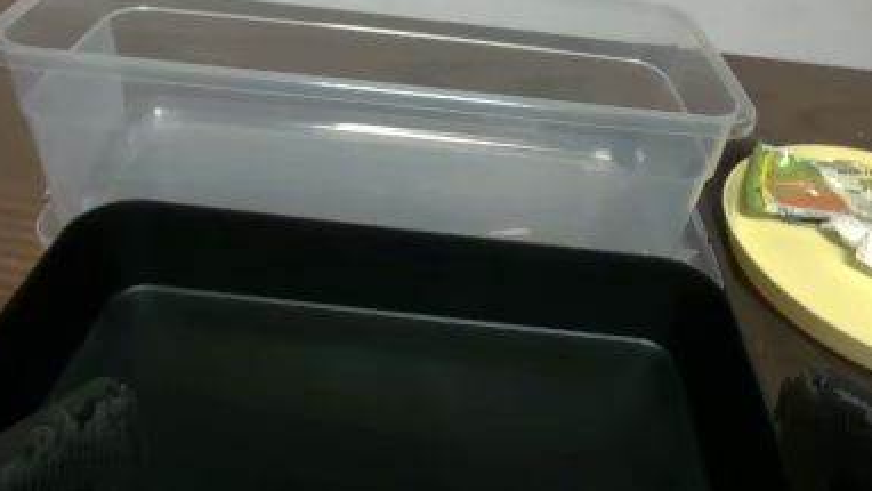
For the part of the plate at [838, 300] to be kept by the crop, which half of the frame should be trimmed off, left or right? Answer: left
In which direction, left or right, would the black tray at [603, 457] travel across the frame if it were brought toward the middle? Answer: left
